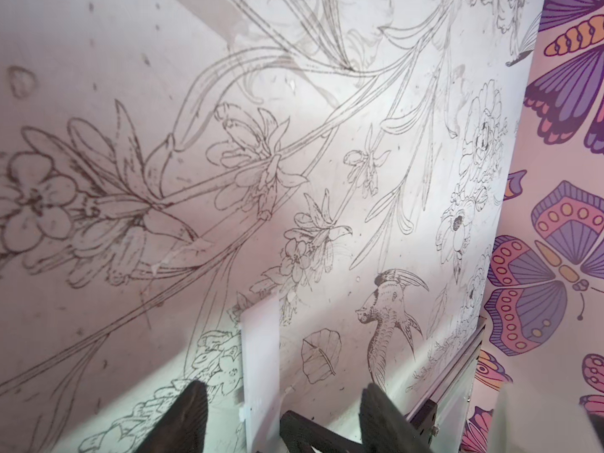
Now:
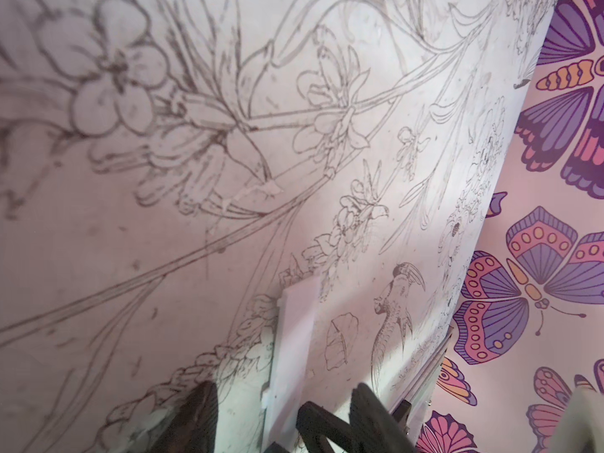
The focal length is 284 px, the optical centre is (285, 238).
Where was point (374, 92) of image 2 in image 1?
[301, 134]
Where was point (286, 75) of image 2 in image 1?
[193, 153]
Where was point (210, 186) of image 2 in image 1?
[136, 259]
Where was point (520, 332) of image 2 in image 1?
[560, 318]
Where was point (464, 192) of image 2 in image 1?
[460, 184]
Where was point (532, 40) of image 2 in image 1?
[522, 12]
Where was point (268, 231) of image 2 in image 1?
[205, 279]
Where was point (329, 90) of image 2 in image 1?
[245, 150]
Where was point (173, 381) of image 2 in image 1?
[135, 414]
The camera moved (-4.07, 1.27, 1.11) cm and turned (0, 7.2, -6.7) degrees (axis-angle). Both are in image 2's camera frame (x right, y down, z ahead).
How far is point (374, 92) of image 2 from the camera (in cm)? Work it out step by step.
Match in image 1: (301, 134)
Lens distortion: small, but non-square pixels can throw off triangulation
Depth ≈ 11.7 cm
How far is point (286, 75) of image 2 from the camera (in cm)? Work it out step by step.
Match in image 1: (193, 153)
Lens distortion: small, but non-square pixels can throw off triangulation
Depth ≈ 8.2 cm
